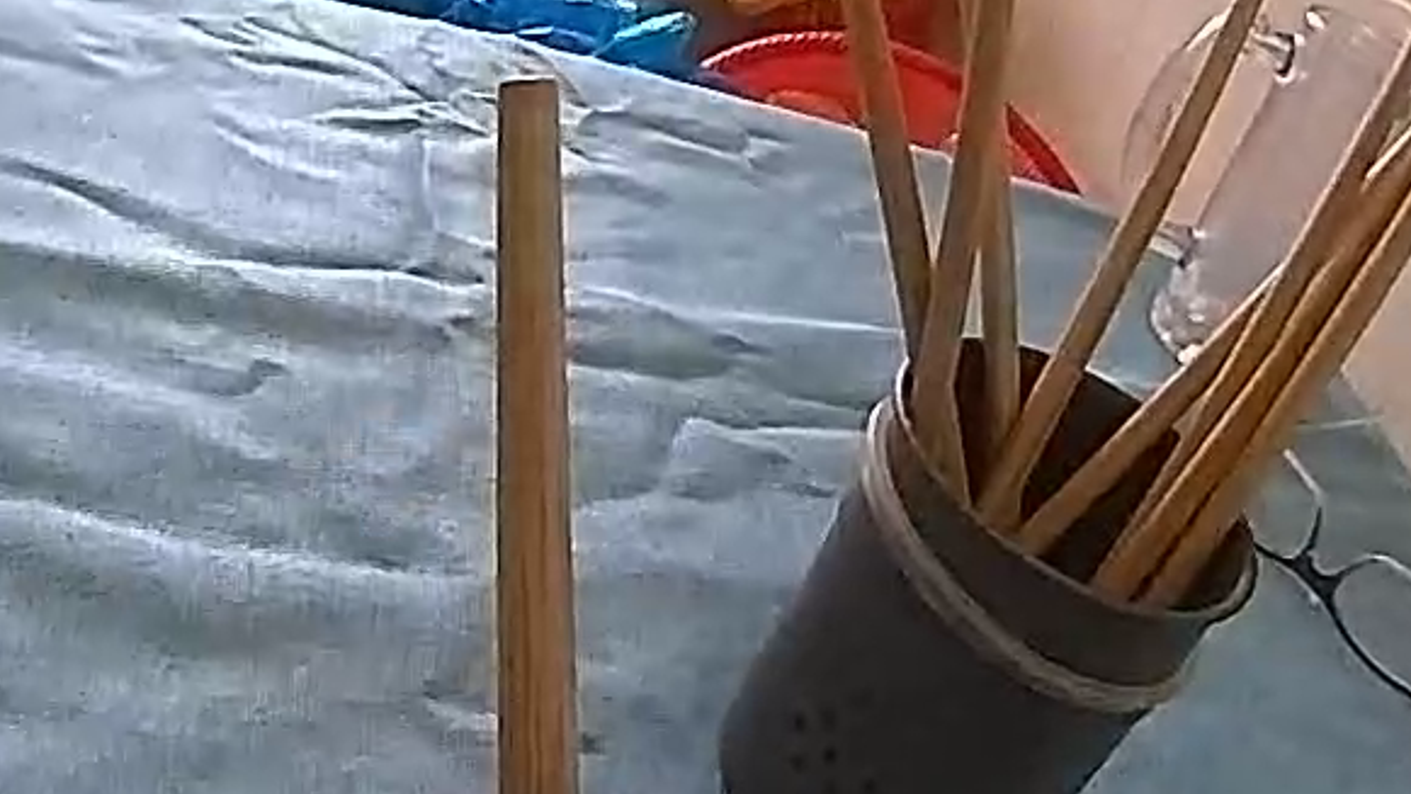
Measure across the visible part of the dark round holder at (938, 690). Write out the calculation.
True size ≈ 7.0 cm
Opposite edges: (799, 587), (1118, 743)
Size in pixels = √((1118 − 799)² + (743 − 587)²) = 355 px
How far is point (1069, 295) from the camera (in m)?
0.573
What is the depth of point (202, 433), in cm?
35.9
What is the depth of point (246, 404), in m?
0.372
